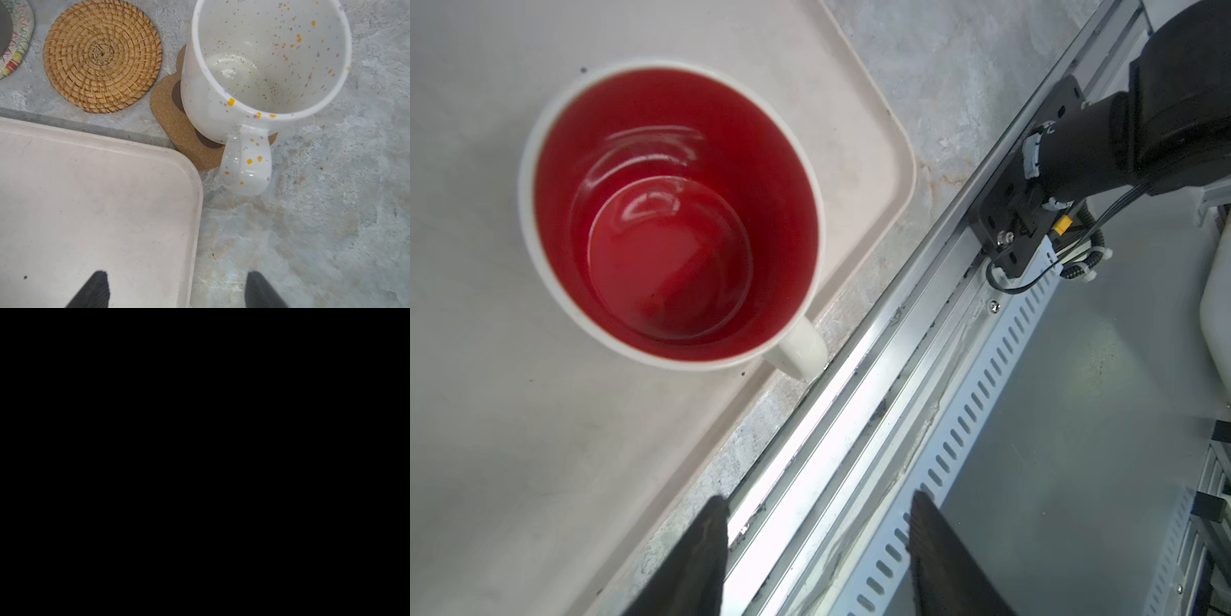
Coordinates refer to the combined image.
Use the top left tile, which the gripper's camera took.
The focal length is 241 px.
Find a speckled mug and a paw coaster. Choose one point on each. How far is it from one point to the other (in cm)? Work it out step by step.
Speckled mug: at (268, 44), depth ≈ 19.4 cm
Paw coaster: at (170, 118), depth ≈ 21.6 cm
Difference in the image plane ≈ 9.6 cm
Depth difference = 21.6 - 19.4 = 2.2 cm
Total distance = √(difference in the image plane² + depth difference²) = √(9.6² + 2.2²) = 9.8 cm
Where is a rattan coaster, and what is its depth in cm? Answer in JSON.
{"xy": [103, 54], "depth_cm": 22.4}
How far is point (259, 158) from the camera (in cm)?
12.5
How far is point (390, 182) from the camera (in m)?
0.23
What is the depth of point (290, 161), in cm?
22.5
